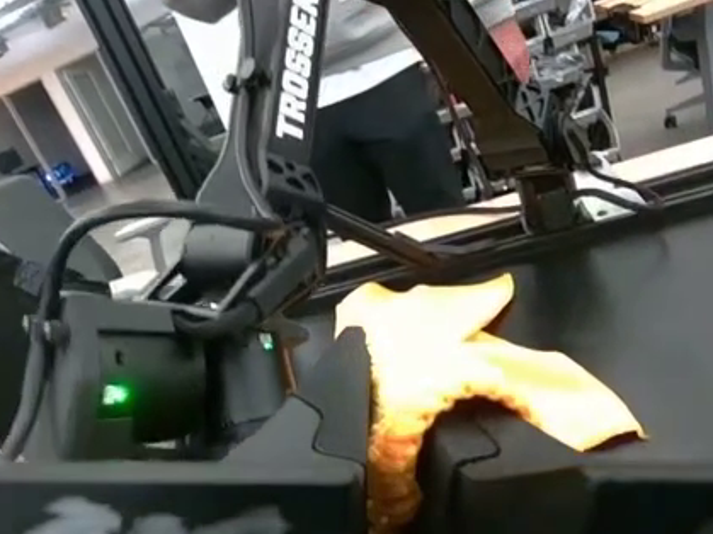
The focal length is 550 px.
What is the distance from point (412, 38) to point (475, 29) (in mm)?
54

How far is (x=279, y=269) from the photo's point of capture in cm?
26.5

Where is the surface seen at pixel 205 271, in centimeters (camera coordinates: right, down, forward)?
(-7.5, 0.2, 26.7)

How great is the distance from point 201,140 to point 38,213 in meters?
1.238

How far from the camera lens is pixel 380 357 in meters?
0.089

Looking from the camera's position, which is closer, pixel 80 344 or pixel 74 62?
pixel 80 344

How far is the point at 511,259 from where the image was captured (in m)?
0.587

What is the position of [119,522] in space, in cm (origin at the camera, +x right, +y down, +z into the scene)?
(-1.5, 1.6, 3.4)

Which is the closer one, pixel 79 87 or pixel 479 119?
pixel 479 119

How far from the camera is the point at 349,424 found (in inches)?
2.60

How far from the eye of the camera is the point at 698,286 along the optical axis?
45.7 centimetres

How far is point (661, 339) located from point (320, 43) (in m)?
0.322

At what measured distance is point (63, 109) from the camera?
4058 mm

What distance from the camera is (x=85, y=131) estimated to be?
416.2 centimetres

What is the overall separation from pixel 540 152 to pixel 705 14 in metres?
1.977

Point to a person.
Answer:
(361,99)

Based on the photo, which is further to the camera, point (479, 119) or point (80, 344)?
point (479, 119)

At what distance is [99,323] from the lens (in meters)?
0.221
